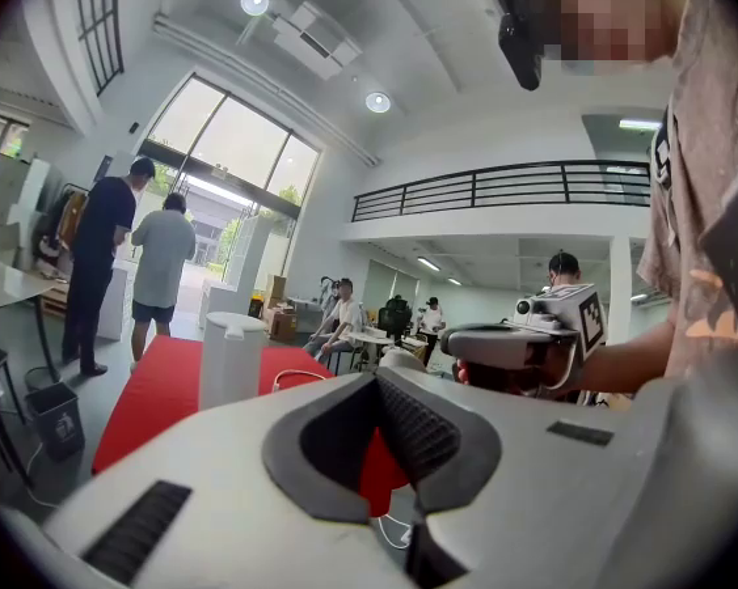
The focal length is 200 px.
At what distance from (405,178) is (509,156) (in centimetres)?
202.3

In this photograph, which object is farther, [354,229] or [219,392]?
[354,229]

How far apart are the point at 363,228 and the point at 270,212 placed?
6.381 feet

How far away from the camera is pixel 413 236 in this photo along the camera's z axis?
3.26 meters

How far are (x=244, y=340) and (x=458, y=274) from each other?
6.18m

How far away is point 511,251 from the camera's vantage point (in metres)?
3.03

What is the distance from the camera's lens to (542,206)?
1.94 m

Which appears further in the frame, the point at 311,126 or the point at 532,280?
the point at 532,280

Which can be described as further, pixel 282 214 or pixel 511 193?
pixel 282 214

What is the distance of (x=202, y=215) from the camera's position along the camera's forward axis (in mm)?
2674

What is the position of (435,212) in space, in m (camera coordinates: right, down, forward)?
(1.120, -1.352, 3.022)

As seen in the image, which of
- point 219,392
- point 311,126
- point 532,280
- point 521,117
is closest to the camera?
point 219,392

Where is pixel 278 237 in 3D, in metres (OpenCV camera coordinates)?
(-1.802, -1.113, 3.609)

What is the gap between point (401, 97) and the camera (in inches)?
122.97

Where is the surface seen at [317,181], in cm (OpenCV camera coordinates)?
(-109.6, -240.3, 372.5)

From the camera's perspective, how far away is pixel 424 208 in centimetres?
340.9

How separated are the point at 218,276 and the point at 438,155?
15.699 feet

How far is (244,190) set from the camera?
116.01 inches

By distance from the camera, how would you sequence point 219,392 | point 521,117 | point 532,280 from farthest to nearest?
point 532,280, point 521,117, point 219,392

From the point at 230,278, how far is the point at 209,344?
2.95m

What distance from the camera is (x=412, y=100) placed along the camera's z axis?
3.14 metres

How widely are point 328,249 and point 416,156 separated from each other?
2.80 metres

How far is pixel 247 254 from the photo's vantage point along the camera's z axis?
7.749 feet
